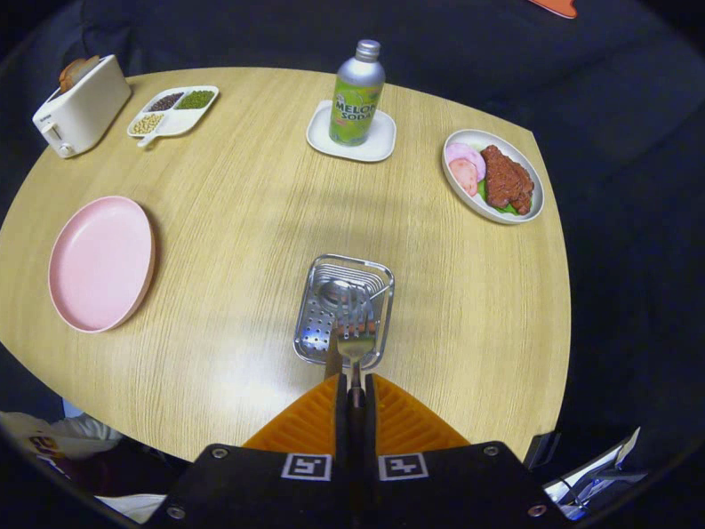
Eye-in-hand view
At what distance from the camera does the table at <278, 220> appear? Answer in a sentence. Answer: Measured from the camera, the table at <278, 220> is 35.6 cm away.
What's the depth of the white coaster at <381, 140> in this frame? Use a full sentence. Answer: The camera's distance to the white coaster at <381, 140> comes out to 41.8 cm.
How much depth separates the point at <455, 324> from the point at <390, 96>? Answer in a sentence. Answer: From the camera, the point at <390, 96> is more distant than the point at <455, 324> by 13.9 cm.
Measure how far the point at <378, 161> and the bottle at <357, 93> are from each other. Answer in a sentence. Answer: The point at <378, 161> and the bottle at <357, 93> are 13.4 cm apart.
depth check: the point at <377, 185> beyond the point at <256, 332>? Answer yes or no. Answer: yes
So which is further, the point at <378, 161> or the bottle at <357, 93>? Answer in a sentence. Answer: Comparing how far the point at <378, 161> and the bottle at <357, 93> are from the camera, the farther is the point at <378, 161>.
